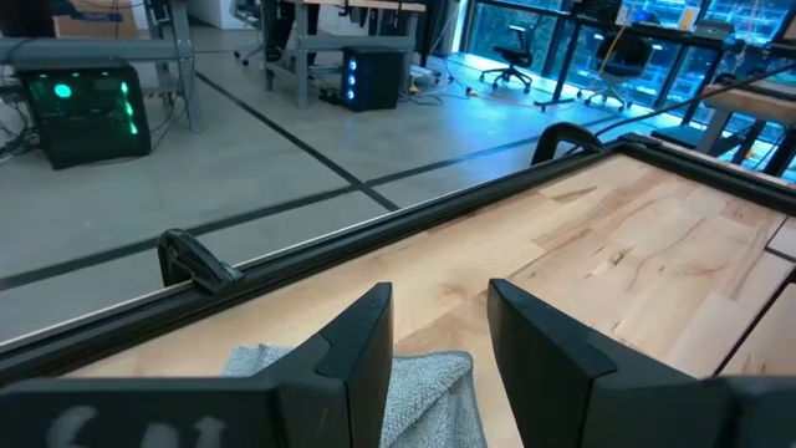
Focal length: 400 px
end effector to the grey cloth @ (423,386) axial	9 centimeters
vertical error from the gripper's centerline to the grey cloth @ (423,386), wrist view	down: 11 centimeters
